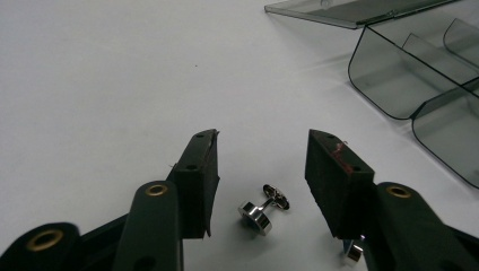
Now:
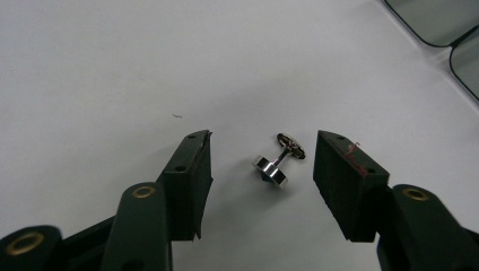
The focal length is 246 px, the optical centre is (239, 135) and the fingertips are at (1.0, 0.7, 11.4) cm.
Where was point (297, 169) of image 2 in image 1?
[282, 220]
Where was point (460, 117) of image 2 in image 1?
[432, 179]
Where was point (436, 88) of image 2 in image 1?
[406, 152]
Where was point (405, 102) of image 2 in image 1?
[380, 163]
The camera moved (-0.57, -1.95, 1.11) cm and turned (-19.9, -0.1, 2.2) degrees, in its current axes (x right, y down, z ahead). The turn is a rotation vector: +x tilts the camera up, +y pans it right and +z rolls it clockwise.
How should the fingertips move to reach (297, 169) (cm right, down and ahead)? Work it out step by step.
Same point in image 1: (282, 220)
Lens distortion: small
Without the rotation = (282, 220) rotated by (19.9, 0.1, -2.2) degrees = (282, 130)
Disparity in y = 130 - 169 = -39 px
Pixels from centre = 130 - 135 = -5 px
Depth = (focal length * move down - pixels from centre * move ahead) / disparity = (246 * (-1.95) - (-5) * 1.11) / (-39) = (-479.7 - (-5.55)) / (-39) = -474.15 / (-39) = 12.2 cm
Right of the camera = (x - centre x) * depth / focal length = (297 - 239) * 12.2 / 246 = 2.9 cm
Down from the camera = (y - centre y) * depth / focal length = (169 - 135) * 12.2 / 246 = 1.7 cm
Offset = (right, down, depth) - fingertips = (2.9, 1.7, 12.2) - (1.0, 0.7, 11.4) = (1.9, 1.0, 0.8) cm
Between the fingers? maybe
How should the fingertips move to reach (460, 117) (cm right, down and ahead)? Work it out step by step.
Same point in image 1: (432, 179)
Lens distortion: small
Without the rotation = (432, 179) rotated by (19.9, 0.1, -2.2) degrees = (433, 85)
Disparity in y = 85 - 117 = -32 px
Pixels from centre = 85 - 135 = -50 px
Depth = (focal length * move down - pixels from centre * move ahead) / disparity = (246 * (-1.95) - (-50) * 1.11) / (-32) = (-479.7 - (-55.5)) / (-32) = -424.2 / (-32) = 13.3 cm
Right of the camera = (x - centre x) * depth / focal length = (460 - 239) * 13.3 / 246 = 11.9 cm
Down from the camera = (y - centre y) * depth / focal length = (117 - 135) * 13.3 / 246 = -1.0 cm
Offset = (right, down, depth) - fingertips = (11.9, -1.0, 13.3) - (1.0, 0.7, 11.4) = (10.9, -1.7, 1.9) cm
Between the fingers? no
